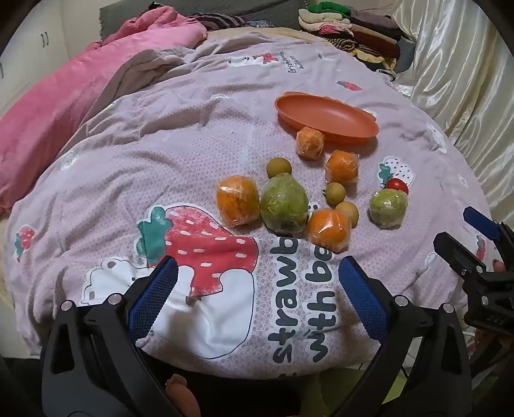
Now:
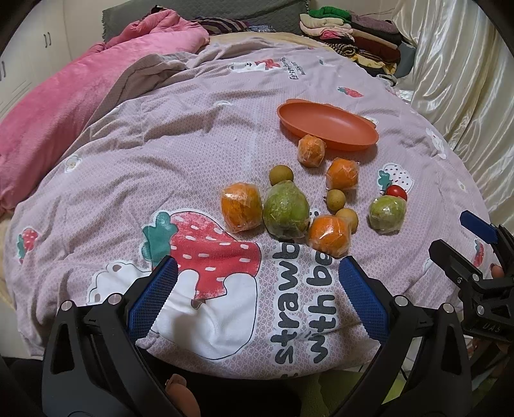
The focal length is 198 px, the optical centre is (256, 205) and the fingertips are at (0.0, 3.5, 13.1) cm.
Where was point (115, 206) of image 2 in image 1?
[110, 202]
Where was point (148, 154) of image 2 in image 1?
[144, 148]
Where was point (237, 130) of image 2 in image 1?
[234, 123]
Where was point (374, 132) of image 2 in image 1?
[374, 125]
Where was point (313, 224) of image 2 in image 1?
[312, 218]
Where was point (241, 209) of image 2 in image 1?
[237, 203]
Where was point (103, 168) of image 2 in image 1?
[99, 164]
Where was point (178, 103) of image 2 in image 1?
[175, 97]
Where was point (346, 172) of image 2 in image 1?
[346, 164]
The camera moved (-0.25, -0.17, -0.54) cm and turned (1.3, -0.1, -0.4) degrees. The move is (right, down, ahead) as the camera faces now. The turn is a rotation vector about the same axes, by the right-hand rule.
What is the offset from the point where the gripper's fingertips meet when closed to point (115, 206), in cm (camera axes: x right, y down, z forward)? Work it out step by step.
Same point in image 1: (110, 202)
Lens distortion: too large to triangulate
Depth ≈ 16.9 cm
Right of the camera ≈ -14.7 cm
Down from the camera ≈ 0.1 cm
Offset = (right, down, depth) − fingertips = (-14.7, 0.1, 16.9) − (0.0, 3.5, 13.1) = (-14.7, -3.4, 3.8) cm
Would closing now pinch that exact spot? no
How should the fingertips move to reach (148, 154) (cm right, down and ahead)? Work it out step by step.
Same point in image 1: (144, 148)
Lens distortion: too large to triangulate
Depth ≈ 20.5 cm
Right of the camera ≈ -12.8 cm
Down from the camera ≈ -6.1 cm
Offset = (right, down, depth) − fingertips = (-12.8, -6.1, 20.5) − (0.0, 3.5, 13.1) = (-12.8, -9.6, 7.4) cm
Would closing now pinch that exact spot? no
